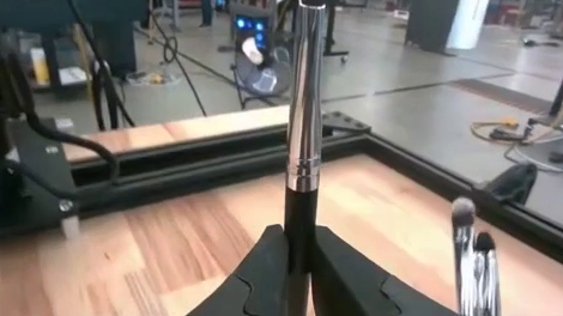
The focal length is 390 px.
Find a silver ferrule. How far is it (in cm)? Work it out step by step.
Position in the image: (306, 128)
Edges: (303, 192), (308, 6)
Size in the image = sqrt((308 - 303)^2 + (192 - 6)^2) = 186 px
Actual size ≈ 4.1 cm
Depth = focal length * actual size / size in the image = 390 * 4.1 / 186 = 8.6 cm
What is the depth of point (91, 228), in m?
0.29
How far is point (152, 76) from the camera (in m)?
3.54
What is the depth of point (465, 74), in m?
4.08
